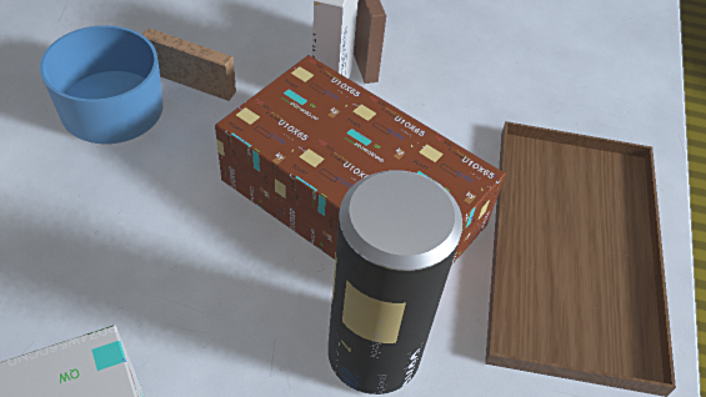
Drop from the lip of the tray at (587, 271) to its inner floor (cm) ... 1
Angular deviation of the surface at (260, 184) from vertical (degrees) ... 0
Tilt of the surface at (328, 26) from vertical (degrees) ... 0
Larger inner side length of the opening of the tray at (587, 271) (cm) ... 18
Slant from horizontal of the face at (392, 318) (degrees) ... 90
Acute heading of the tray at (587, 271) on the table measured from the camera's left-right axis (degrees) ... 80
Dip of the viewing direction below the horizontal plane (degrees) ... 51
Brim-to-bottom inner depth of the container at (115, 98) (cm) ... 4
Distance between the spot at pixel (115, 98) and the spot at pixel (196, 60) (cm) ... 7
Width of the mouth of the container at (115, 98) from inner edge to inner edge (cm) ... 7
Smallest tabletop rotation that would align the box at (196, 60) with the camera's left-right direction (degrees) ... 23
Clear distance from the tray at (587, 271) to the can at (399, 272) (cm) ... 4
